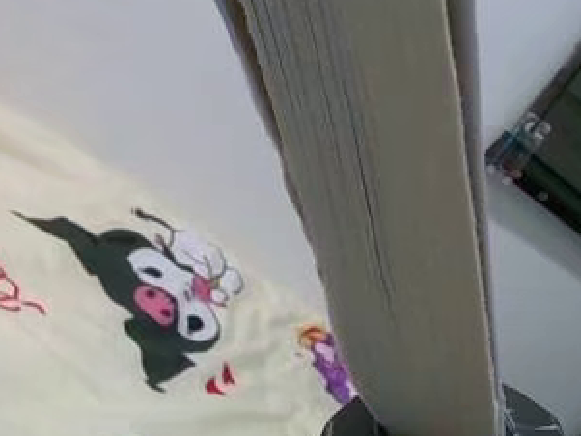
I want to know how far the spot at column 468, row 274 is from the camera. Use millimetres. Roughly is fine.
71
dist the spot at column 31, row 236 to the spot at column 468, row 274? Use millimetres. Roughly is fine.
678
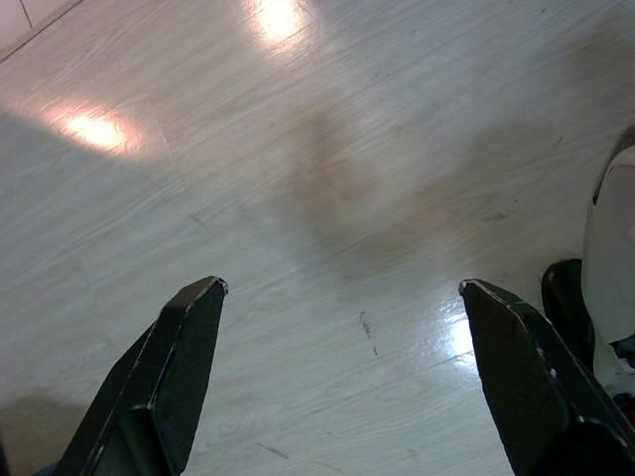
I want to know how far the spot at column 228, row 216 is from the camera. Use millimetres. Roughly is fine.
643
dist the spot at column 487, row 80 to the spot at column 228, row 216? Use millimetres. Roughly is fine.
426
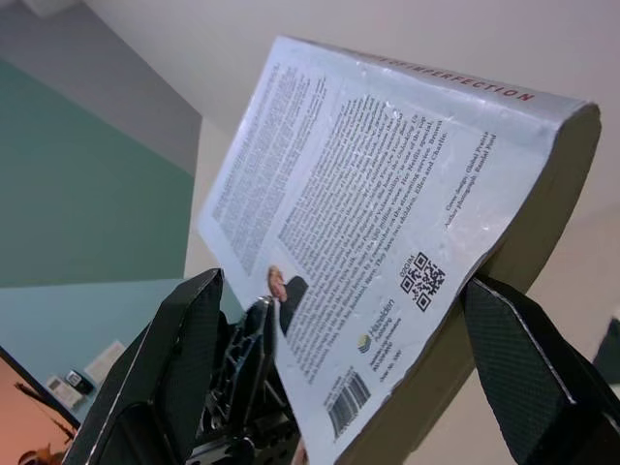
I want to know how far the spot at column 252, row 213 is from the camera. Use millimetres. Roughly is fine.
216
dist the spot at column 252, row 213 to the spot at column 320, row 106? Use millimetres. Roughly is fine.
72
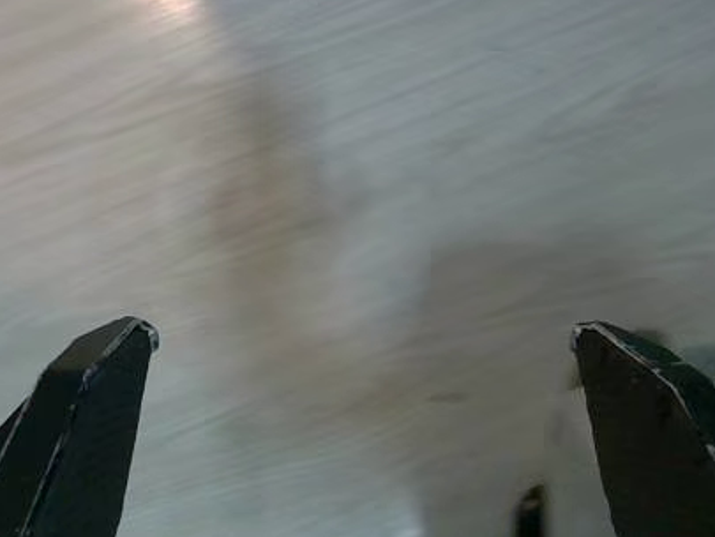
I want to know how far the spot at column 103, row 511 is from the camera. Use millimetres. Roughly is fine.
84
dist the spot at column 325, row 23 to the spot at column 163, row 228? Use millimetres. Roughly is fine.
220
